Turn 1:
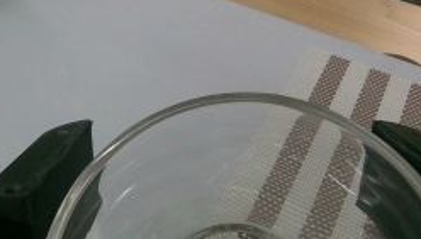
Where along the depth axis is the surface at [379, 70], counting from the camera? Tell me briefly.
207 millimetres from the camera.
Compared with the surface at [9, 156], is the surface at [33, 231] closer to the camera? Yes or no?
Yes.
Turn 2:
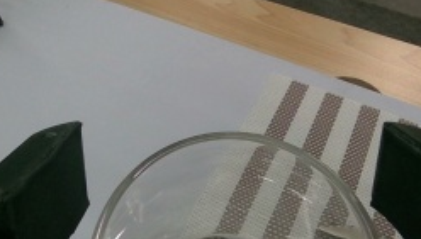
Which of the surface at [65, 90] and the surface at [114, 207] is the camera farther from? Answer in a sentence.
The surface at [65, 90] is the more distant one.
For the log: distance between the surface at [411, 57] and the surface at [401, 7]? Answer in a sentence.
That's roughly 1222 millimetres.
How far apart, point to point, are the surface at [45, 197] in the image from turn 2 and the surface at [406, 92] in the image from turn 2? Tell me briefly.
Roughly 260 millimetres in a straight line.
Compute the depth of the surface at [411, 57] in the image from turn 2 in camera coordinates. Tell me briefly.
About 285 millimetres from the camera.
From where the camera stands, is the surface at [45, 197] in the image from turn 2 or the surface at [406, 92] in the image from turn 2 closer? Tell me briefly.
the surface at [45, 197] in the image from turn 2
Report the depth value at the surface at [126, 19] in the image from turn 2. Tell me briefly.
Somewhere near 280 millimetres.
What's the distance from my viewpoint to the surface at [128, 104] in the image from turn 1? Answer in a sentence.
That's 195 millimetres.
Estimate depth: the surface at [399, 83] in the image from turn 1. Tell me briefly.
Looks like 201 millimetres.
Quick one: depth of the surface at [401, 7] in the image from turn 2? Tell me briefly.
Close to 1330 millimetres.
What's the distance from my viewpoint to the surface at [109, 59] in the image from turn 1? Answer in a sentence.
That's 213 millimetres.
